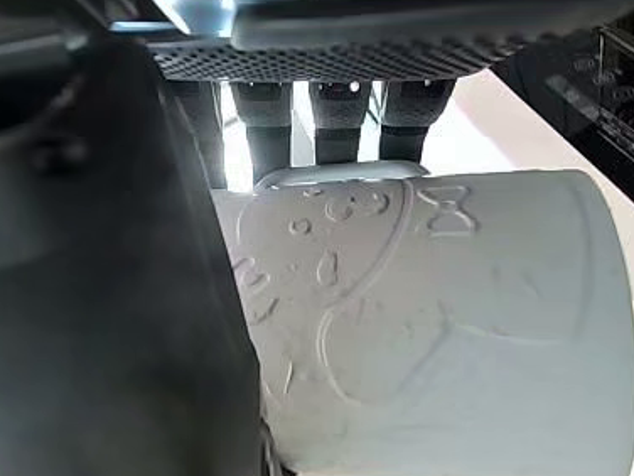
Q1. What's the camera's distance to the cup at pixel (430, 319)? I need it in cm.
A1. 9.3 cm

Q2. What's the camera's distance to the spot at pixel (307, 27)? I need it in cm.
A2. 6.2 cm

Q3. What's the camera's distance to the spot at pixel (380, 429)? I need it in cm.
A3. 9.2 cm

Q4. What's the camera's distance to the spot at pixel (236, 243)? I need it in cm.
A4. 10.8 cm

